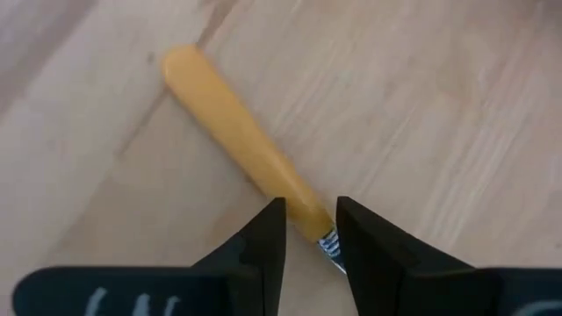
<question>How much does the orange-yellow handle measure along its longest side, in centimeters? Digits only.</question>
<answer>8.9</answer>
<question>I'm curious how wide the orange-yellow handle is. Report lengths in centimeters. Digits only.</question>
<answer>1.5</answer>
